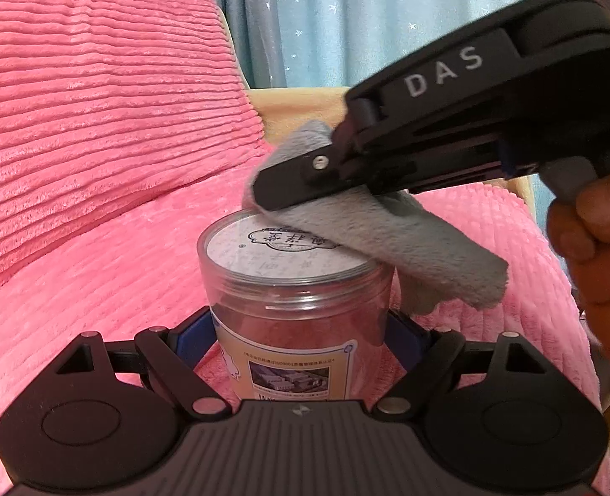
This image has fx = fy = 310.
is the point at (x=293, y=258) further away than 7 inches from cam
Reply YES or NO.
NO.

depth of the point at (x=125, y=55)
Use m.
0.344

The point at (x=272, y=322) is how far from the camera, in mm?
99

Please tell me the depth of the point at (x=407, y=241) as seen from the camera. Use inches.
4.2

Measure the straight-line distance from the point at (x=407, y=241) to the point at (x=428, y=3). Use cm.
75.8

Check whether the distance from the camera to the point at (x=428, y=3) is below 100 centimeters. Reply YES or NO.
YES.

